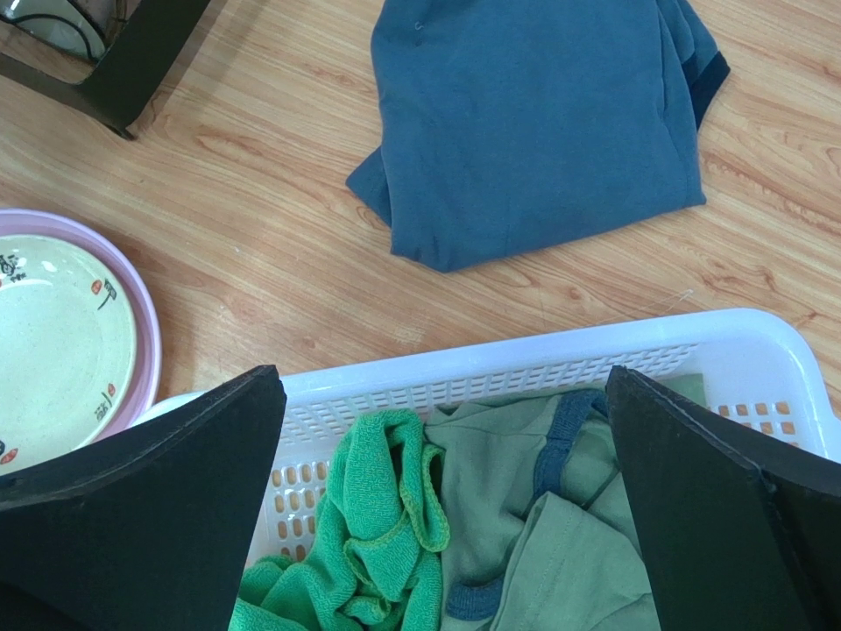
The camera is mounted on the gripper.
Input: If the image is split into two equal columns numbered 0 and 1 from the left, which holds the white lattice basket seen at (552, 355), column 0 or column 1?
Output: column 1
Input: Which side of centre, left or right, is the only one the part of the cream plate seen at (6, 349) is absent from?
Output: right
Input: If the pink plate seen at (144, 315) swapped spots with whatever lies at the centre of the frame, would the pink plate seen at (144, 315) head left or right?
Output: right
